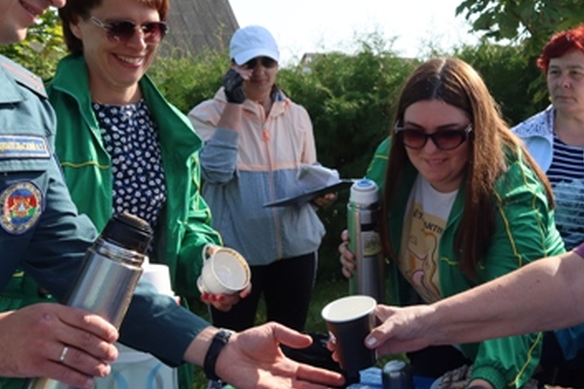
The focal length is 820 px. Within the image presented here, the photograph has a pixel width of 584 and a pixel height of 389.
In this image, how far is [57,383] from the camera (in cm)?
191

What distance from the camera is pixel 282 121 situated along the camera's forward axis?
5.80m

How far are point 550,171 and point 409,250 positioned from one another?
161 centimetres

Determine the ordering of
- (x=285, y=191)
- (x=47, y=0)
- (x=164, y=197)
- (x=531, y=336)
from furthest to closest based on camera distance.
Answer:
(x=285, y=191) > (x=164, y=197) > (x=531, y=336) > (x=47, y=0)

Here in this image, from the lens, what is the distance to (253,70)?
18.2 ft

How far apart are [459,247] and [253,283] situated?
2750 millimetres

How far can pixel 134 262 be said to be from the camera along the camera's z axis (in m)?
1.85

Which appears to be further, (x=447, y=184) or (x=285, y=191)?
(x=285, y=191)

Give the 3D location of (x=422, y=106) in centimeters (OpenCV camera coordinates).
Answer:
(50, -33, 307)

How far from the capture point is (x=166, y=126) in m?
3.41

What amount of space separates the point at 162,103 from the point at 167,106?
4 cm

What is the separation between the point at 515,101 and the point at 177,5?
20798 mm

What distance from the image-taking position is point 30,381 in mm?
1965

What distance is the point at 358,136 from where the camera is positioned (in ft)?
31.9

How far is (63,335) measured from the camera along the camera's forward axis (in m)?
1.75

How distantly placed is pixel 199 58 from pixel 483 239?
8575mm

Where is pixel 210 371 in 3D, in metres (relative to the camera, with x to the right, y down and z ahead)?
(-0.22, 0.49, 2.36)

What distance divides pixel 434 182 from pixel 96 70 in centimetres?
137

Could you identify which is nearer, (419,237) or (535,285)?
(535,285)

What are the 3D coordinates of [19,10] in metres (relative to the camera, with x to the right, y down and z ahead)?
(-0.66, -0.45, 2.11)

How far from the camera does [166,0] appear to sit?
3.29 metres

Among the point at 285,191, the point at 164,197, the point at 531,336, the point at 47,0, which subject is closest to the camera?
the point at 47,0

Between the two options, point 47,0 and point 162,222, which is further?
point 162,222
